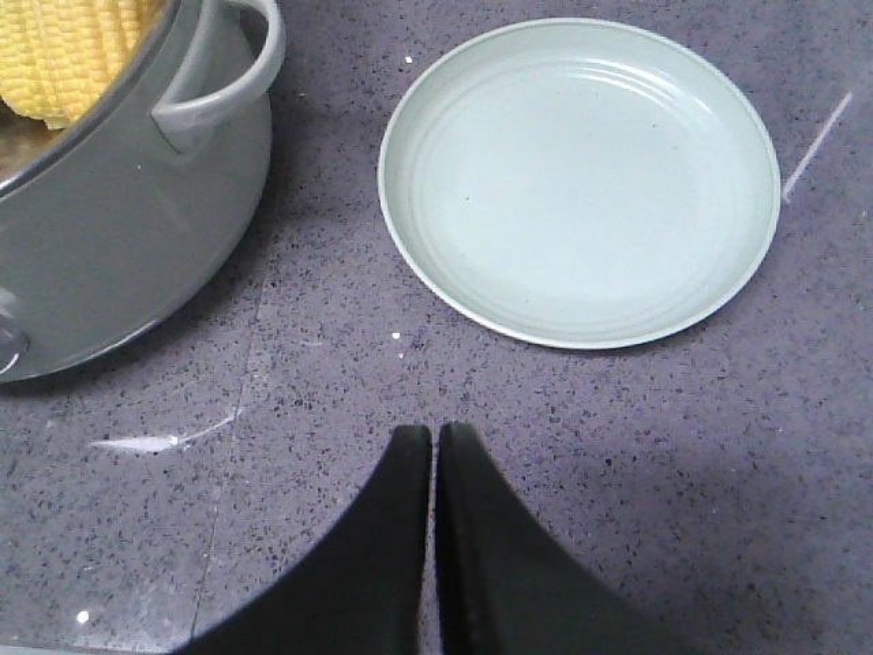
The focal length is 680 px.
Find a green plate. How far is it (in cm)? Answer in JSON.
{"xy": [580, 179], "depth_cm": 35.7}
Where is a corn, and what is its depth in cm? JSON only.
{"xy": [75, 52], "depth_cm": 26.7}
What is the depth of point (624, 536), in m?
0.29
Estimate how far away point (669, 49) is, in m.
0.37
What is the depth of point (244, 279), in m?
0.35
